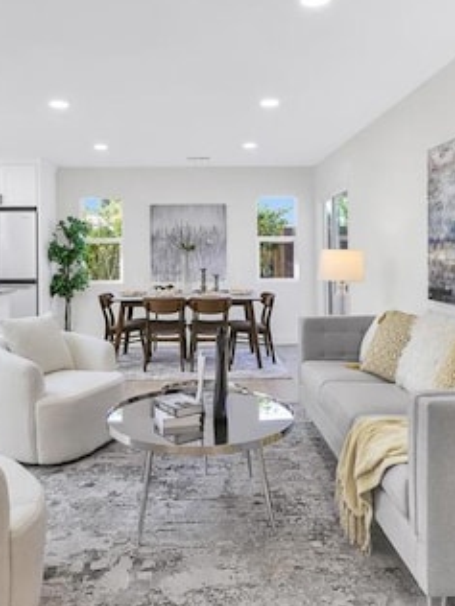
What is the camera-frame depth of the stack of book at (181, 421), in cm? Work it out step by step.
Edges: (179, 392), (179, 444)
True span across the line of sight ~ 24.9 cm
Span in pixels = 444 - 392 = 52 px
Focal length ~ 540 px
Depth = focal length * true span / span in pixels = 540 * 24.9 / 52 = 258.6 cm
